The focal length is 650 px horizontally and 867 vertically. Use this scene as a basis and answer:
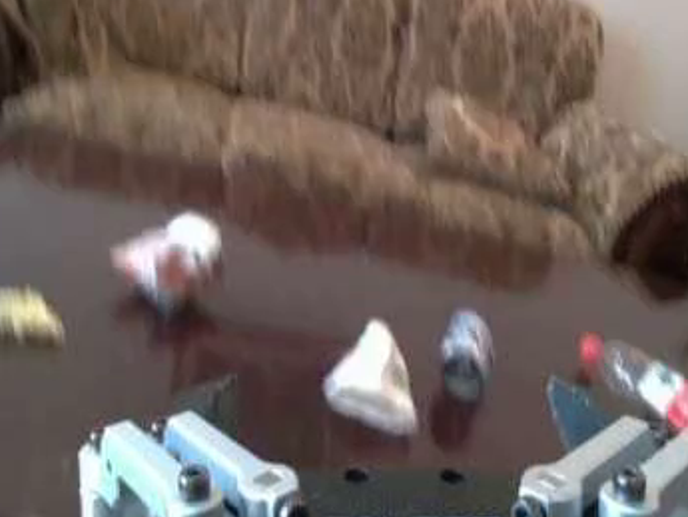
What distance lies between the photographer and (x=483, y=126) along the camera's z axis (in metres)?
2.025

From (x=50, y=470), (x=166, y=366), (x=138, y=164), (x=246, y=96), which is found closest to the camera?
(x=50, y=470)

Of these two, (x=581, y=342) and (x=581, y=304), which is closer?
(x=581, y=342)

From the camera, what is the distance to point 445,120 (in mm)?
2035

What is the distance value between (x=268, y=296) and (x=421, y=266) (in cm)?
34.8

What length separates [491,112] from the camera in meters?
2.166

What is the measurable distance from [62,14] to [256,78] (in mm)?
669

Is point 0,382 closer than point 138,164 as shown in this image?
Yes

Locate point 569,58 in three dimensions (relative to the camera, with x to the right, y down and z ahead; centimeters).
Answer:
(85.1, -56.3, 236.5)

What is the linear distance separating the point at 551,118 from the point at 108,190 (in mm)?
1779

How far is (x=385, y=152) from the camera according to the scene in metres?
1.983

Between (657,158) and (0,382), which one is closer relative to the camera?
(0,382)

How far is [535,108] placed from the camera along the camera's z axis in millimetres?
2363

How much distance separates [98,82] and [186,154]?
13.43 inches

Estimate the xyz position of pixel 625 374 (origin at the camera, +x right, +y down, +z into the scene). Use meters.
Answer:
(0.397, 0.120, 0.912)

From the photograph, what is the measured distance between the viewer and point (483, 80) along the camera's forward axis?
2322 millimetres

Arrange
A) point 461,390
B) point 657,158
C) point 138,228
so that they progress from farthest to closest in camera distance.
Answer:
point 657,158 > point 138,228 > point 461,390

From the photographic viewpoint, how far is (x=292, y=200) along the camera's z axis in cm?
128.4

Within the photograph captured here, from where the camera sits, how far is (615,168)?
1.960 meters

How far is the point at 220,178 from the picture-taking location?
4.146 feet

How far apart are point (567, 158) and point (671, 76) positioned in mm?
964

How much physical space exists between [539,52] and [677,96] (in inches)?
34.29

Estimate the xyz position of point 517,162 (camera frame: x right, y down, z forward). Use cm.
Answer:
(53.8, -22.4, 196.3)
